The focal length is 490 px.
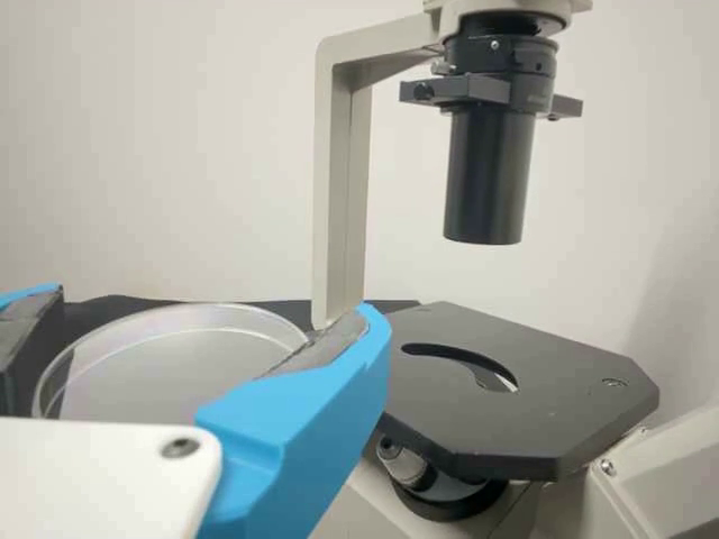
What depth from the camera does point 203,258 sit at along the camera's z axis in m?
1.052

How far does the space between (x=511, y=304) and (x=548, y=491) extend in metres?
0.726

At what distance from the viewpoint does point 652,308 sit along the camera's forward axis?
490 millimetres

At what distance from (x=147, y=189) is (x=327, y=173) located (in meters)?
0.768

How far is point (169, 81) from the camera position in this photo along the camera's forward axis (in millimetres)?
964

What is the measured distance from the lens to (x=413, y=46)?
29.2cm

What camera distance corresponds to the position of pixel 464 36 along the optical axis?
0.794ft

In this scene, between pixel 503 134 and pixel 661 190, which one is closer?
pixel 503 134

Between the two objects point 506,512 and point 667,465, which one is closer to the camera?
point 667,465

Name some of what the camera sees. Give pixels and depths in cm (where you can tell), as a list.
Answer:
- petri dish [170, 359]
- black stage [528, 417]: 24.3 cm

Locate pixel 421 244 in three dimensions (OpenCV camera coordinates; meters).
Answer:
(0.128, -0.050, 1.016)

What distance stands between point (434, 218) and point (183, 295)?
56.4 centimetres

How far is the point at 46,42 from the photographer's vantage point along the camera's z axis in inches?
36.91

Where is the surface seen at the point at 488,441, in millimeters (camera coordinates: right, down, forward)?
(57, 78, 220)

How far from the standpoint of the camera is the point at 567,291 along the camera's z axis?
2.825ft

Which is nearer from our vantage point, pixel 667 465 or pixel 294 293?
pixel 667 465

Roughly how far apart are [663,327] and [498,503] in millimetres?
299

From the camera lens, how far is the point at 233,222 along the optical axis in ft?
3.404
